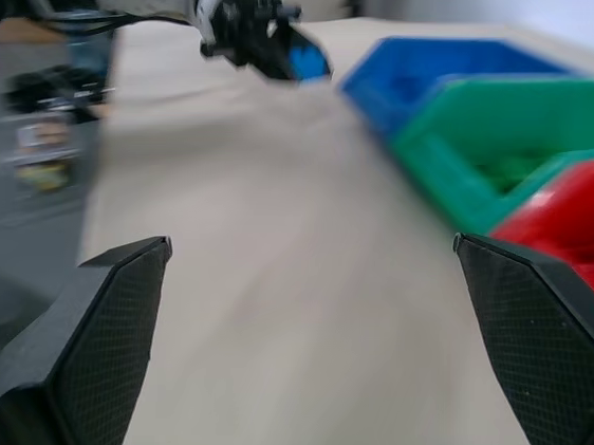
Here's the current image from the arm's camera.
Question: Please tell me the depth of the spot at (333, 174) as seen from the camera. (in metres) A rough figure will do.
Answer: ~0.33 m

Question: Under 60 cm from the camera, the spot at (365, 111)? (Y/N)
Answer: Y

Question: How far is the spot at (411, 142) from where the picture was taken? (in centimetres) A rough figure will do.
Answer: ~30 cm

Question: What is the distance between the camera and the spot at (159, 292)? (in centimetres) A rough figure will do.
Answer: ~10 cm

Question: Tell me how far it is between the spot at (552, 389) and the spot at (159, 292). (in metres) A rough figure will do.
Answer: ~0.08 m

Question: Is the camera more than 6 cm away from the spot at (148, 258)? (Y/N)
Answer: Y

